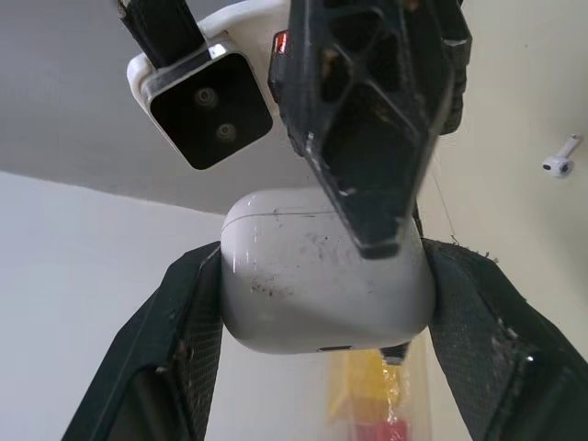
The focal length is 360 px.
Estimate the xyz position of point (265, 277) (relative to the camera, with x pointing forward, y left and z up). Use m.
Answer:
(0.084, 0.007, -0.013)

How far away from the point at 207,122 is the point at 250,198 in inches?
2.71

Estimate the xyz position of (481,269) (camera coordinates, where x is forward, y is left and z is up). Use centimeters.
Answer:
(7.6, -4.0, -1.0)

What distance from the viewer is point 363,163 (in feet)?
0.203

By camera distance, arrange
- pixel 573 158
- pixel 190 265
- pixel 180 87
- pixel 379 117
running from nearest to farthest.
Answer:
pixel 379 117, pixel 190 265, pixel 180 87, pixel 573 158

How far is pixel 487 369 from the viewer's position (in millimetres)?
65

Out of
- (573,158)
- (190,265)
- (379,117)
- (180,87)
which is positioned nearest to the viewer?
(379,117)

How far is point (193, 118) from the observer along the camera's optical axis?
0.146 metres

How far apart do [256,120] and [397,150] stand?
0.343 feet

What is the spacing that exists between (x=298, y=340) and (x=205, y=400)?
0.080 feet

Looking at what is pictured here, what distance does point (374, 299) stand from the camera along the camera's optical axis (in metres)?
0.084

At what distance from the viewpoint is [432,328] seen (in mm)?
92

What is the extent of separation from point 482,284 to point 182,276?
64mm

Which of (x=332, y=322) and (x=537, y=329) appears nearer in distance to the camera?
(x=537, y=329)

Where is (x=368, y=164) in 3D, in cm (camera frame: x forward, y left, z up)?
(6.2, -1.3, 1.0)

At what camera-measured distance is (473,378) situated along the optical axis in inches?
2.75

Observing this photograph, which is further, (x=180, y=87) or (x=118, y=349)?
(x=180, y=87)

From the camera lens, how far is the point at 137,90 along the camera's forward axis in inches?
5.60

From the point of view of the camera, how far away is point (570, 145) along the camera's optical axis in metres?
0.259

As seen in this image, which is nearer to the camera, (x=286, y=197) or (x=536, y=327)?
(x=536, y=327)

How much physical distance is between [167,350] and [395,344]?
2.15 inches

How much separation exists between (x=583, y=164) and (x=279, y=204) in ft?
0.859

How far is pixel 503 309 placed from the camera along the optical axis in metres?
0.065
